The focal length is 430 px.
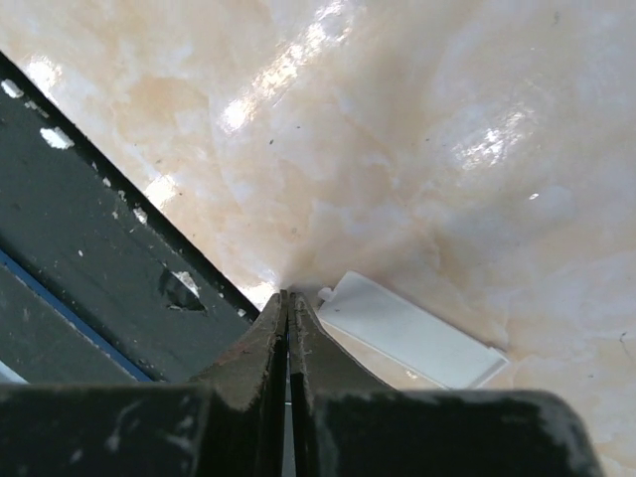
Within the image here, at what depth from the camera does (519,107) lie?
0.357 ft

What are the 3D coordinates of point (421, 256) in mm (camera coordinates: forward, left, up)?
(134, -32, -6)

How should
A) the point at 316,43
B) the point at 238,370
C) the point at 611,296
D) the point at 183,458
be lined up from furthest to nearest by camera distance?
the point at 611,296, the point at 316,43, the point at 238,370, the point at 183,458

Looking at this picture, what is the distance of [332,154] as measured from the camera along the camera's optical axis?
0.402ft

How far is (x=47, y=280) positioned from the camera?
0.162m

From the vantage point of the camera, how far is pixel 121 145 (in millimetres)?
132

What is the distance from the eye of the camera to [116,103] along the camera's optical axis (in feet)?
0.412

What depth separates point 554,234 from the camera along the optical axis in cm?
12.3

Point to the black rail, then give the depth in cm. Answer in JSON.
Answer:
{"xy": [28, 199], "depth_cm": 14.6}

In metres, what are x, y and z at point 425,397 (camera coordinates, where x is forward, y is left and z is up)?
(0.034, -0.009, -0.013)

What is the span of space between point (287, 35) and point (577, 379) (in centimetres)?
14.2

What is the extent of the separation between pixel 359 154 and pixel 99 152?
0.271 feet

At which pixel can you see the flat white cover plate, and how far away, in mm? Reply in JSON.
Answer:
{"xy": [410, 333], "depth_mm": 149}

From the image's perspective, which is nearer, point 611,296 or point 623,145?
point 623,145

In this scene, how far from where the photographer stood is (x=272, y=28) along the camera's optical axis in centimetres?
10.9

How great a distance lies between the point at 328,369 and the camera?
0.272 feet

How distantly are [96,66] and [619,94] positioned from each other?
13.7 centimetres

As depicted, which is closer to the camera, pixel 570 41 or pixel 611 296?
pixel 570 41

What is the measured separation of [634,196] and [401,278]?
2.58 inches
